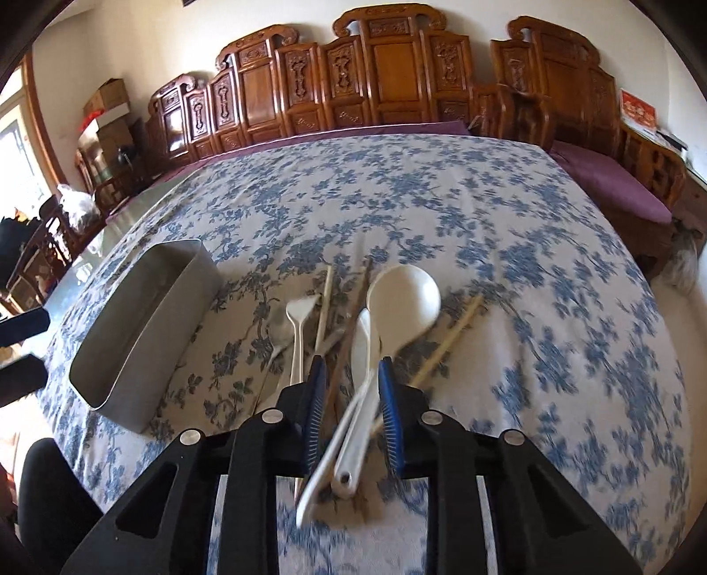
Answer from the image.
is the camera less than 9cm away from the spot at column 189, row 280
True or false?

False.

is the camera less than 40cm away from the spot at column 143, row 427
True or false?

True.

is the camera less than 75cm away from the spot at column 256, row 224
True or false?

True.

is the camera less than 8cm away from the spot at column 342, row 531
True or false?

False.

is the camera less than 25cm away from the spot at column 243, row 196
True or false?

False.

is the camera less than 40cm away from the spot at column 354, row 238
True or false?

True.

